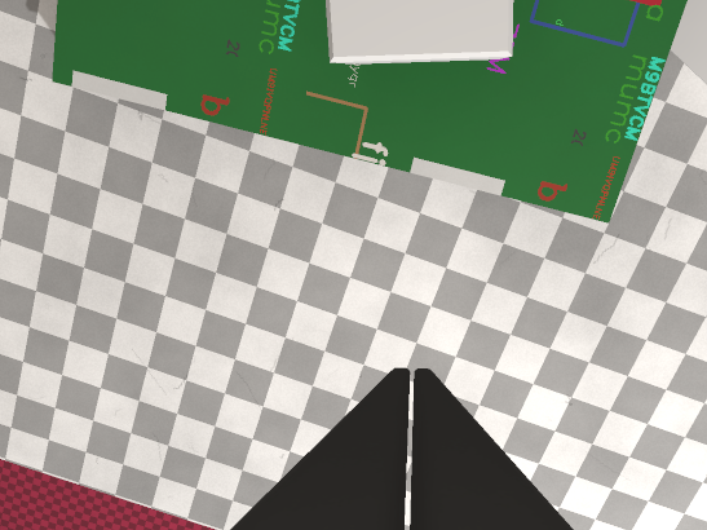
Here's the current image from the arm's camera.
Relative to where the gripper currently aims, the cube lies 0 inches to the right and 3 inches up.
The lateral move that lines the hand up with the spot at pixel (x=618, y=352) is 3 inches to the right.
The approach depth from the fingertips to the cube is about 3 inches.
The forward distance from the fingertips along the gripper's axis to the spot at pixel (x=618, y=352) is 5 inches.
